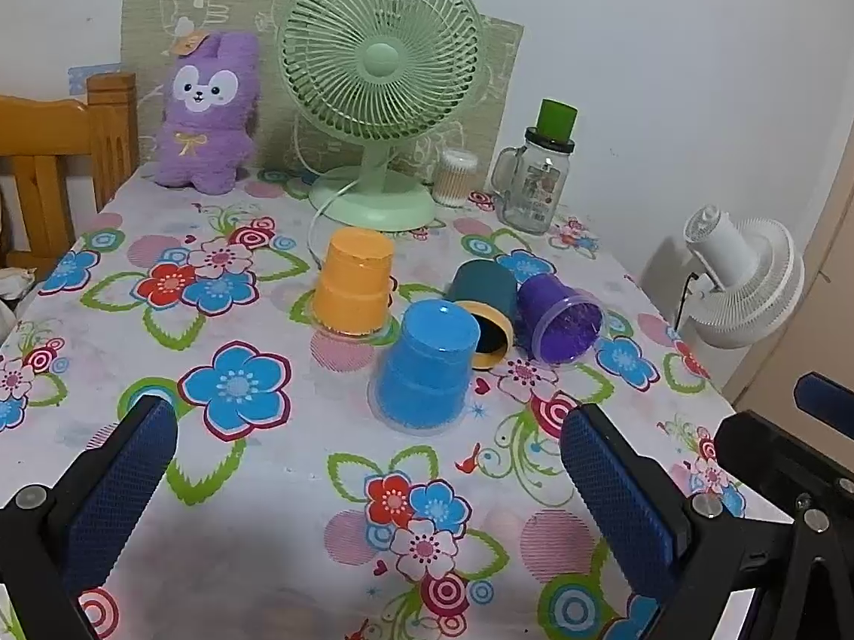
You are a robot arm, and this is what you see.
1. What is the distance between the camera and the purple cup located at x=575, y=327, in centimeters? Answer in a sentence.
Relative to the camera, the purple cup located at x=575, y=327 sits at a depth of 41.8 cm.
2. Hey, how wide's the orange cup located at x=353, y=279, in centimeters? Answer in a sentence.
Side to side, the width of the orange cup located at x=353, y=279 is about 5.8 cm.
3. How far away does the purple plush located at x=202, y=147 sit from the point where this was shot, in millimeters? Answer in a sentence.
The purple plush located at x=202, y=147 is at a depth of 561 mm.
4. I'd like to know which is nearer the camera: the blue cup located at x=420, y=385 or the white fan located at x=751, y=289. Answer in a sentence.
When the blue cup located at x=420, y=385 and the white fan located at x=751, y=289 are compared by distance to the camera, the closer is the blue cup.
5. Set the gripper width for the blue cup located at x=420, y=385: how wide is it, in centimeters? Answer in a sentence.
The blue cup located at x=420, y=385 is approximately 6.1 cm in width.
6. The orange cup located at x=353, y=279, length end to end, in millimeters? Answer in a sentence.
Measured along its longest side, the orange cup located at x=353, y=279 is about 90 mm.
